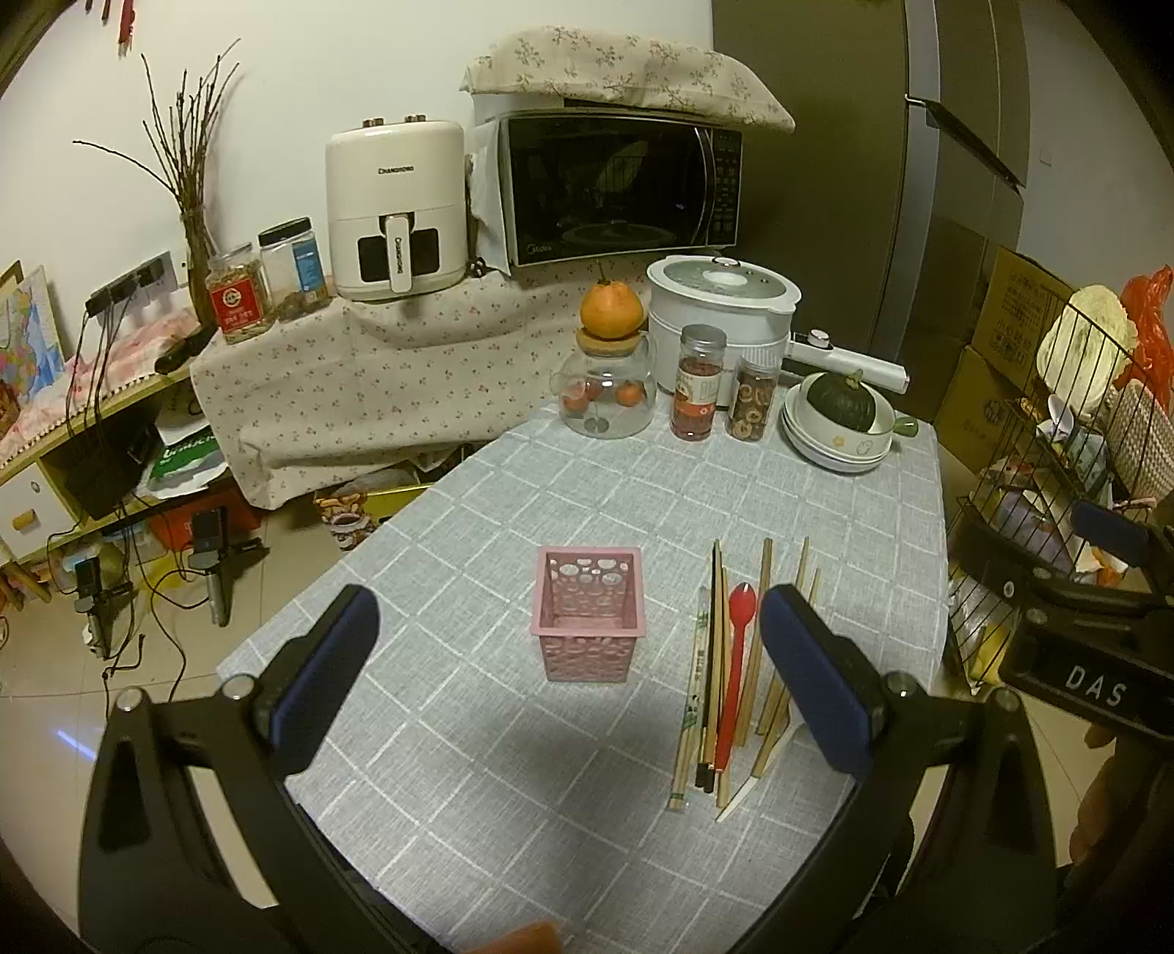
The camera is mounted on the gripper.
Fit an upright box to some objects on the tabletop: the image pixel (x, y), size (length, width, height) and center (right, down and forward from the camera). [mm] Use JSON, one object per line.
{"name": "pink plastic basket", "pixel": [588, 617], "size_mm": [81, 78, 95], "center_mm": [4, 117, 345]}

